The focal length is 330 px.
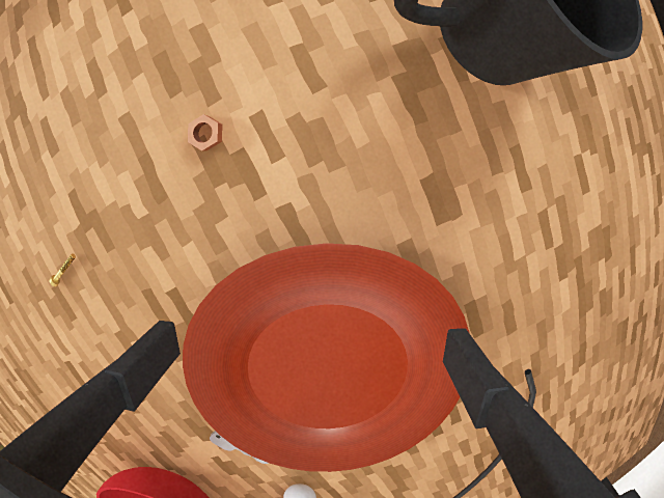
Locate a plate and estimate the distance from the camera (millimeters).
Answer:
(323, 357), 192 millimeters

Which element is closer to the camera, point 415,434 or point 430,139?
point 430,139

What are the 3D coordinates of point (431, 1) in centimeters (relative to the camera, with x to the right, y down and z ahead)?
(5.4, -13.5, 13.9)

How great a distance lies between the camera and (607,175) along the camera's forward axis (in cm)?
17.1

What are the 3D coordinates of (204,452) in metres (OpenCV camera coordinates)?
(-0.105, 0.169, 0.221)

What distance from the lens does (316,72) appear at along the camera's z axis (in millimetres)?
149

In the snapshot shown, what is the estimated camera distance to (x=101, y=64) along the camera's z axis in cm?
13.7

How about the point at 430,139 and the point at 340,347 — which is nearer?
the point at 430,139

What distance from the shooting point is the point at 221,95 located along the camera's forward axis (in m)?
0.15

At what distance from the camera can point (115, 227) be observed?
166 millimetres

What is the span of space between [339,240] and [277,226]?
0.03 meters

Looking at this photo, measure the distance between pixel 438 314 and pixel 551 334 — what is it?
11.4cm

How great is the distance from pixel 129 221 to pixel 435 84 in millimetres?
187

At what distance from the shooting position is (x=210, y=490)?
0.24m

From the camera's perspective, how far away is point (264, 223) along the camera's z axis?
0.559 feet

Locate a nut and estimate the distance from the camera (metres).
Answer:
(195, 133), 0.150 metres

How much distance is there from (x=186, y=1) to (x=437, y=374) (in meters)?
0.27

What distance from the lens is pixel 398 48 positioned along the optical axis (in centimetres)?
14.7

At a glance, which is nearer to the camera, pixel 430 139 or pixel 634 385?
pixel 430 139

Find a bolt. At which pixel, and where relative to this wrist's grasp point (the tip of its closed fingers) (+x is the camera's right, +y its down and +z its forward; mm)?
(56, 277), offset (-177, -13, 63)
